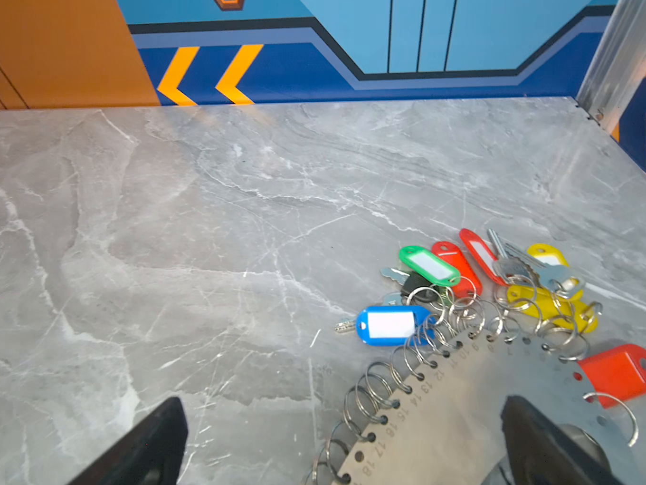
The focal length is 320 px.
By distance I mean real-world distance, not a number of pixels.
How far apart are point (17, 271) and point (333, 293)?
0.24 m

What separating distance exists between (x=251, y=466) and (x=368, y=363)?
7.4cm

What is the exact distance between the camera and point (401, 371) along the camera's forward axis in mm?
179

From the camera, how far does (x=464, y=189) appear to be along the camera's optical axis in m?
0.27

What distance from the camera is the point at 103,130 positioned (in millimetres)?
389

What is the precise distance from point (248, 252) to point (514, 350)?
0.18 metres

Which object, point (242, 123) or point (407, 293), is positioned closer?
point (407, 293)

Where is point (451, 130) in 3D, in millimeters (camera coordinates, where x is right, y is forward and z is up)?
(137, 328, 112)

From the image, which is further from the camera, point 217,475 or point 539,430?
point 217,475

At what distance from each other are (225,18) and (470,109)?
0.31 m

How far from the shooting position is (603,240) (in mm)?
220

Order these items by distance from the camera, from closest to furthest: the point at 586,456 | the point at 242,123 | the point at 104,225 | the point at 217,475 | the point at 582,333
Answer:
the point at 586,456
the point at 217,475
the point at 582,333
the point at 104,225
the point at 242,123

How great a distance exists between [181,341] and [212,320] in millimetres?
20

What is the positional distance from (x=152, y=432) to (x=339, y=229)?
0.18 metres

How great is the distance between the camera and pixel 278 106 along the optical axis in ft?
1.30

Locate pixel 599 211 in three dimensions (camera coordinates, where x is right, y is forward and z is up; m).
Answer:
(0.218, 0.238, 0.023)

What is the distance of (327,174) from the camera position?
298 mm

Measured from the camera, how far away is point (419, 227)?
246 mm

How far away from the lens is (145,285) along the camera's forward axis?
0.770ft

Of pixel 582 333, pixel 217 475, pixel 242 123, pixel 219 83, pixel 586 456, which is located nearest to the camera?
pixel 586 456

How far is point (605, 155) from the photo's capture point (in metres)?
0.28

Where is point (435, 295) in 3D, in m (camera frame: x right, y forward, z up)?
(0.072, 0.202, -0.031)

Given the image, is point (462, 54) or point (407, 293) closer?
point (407, 293)
